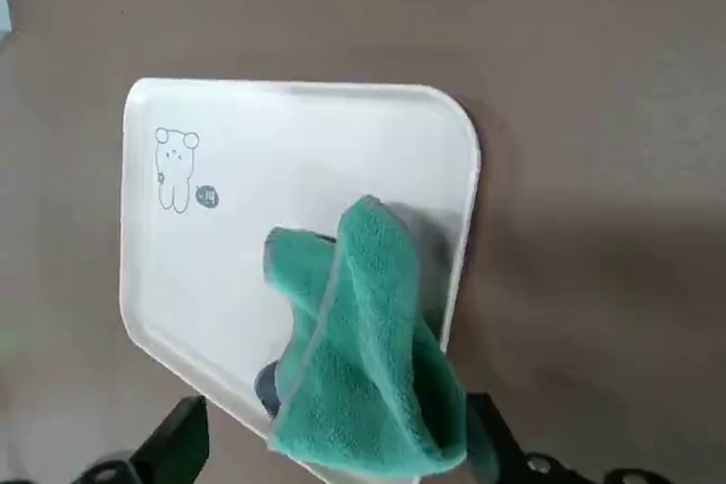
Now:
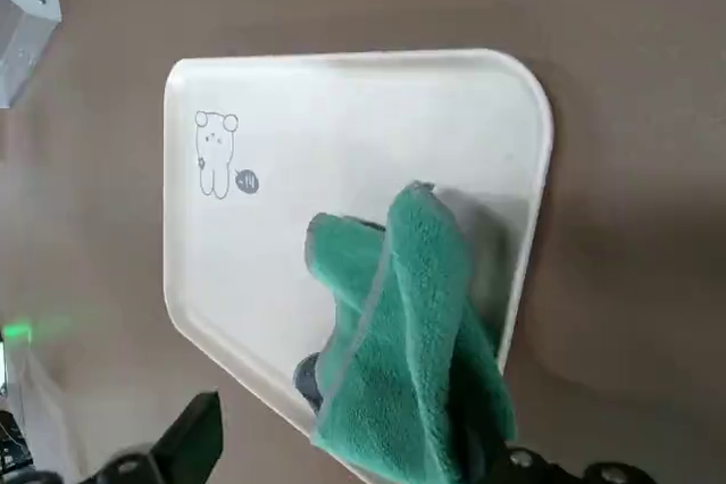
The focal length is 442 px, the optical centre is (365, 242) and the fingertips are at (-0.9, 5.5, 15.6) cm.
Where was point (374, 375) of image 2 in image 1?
[330, 375]
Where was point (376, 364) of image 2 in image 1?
[331, 365]
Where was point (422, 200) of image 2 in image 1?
[376, 210]
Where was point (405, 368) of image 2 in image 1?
[360, 366]
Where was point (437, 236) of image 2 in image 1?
[393, 241]
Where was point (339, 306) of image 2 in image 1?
[295, 313]
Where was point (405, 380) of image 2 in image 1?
[360, 377]
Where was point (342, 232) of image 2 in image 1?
[297, 243]
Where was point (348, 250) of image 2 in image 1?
[303, 260]
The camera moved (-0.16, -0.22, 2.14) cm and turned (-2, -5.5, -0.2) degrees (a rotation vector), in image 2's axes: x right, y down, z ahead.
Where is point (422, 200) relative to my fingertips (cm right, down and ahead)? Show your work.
In image 1: (376, 210)
Lens distortion: small
Corrected for the turn = (376, 210) rotated by (2, 5.5, 0.2) degrees = (419, 194)
Parallax in y = 194 - 200 = -6 px, too small to triangulate
Depth ≈ 15.0 cm
Right of the camera = (x - centre x) · depth / focal length = (422 - 365) · 15.0 / 442 = 1.9 cm
Down from the camera = (y - centre y) · depth / focal length = (200 - 242) · 15.0 / 442 = -1.4 cm
From the fingertips = (right, down, depth) - fingertips = (1.9, -1.4, 15.0) - (-0.9, 5.5, 15.6) = (2.8, -6.9, -0.6) cm
If I closed now, would that point be between the fingertips? no
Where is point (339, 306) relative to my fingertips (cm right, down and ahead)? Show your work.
In image 1: (295, 313)
Lens distortion: small, but the parallax is too slight for a reliable depth
Depth ≈ 21.8 cm
Right of the camera = (x - centre x) · depth / focal length = (339 - 365) · 21.8 / 442 = -1.3 cm
Down from the camera = (y - centre y) · depth / focal length = (306 - 242) · 21.8 / 442 = 3.2 cm
From the fingertips = (right, down, depth) - fingertips = (-1.3, 3.2, 21.8) - (-0.9, 5.5, 15.6) = (-0.4, -2.3, 6.2) cm
If I closed now, would that point be between the fingertips? no
